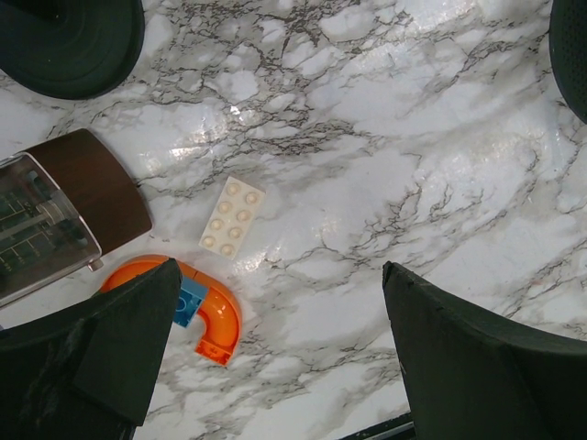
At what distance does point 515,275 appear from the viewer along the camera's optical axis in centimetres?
33.5

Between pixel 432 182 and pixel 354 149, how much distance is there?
0.243 feet

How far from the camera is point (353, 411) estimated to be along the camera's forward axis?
0.372m

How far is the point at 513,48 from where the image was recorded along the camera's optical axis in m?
0.277

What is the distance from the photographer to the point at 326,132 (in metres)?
0.289

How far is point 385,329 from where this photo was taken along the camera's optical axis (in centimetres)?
34.5

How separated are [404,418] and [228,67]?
1.250 feet

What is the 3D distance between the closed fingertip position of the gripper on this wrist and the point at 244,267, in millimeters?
176

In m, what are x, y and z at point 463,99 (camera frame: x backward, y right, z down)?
(-0.287, 0.135, -0.101)

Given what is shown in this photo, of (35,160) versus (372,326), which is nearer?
(35,160)

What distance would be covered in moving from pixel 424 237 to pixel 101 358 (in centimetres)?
28.3

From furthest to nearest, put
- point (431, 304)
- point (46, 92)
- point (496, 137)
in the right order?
point (496, 137) > point (46, 92) > point (431, 304)

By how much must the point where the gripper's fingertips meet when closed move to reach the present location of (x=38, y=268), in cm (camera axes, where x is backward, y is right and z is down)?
(-5.5, -14.2, 0.6)

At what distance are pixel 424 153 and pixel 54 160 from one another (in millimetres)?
272

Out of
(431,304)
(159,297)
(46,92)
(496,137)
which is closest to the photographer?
(431,304)

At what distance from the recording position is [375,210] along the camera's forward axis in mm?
310

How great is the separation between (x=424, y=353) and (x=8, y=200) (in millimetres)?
231

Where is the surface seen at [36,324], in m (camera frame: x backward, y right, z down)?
(-0.084, -0.061, 0.023)

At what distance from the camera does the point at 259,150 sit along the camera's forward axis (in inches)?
11.47

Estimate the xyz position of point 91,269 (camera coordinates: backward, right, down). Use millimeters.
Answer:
(-285, -164, 36)

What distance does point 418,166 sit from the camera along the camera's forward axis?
30.1 cm

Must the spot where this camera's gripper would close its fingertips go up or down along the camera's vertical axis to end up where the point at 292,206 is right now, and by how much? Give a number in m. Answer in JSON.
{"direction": "up", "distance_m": 0.034}

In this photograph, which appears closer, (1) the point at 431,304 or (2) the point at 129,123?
(1) the point at 431,304

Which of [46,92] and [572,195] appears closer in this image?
[46,92]

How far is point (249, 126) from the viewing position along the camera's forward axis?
0.937 feet

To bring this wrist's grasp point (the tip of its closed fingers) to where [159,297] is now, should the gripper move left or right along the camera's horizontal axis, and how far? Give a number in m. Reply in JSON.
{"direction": "left", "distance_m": 0.042}

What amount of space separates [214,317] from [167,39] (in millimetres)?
227
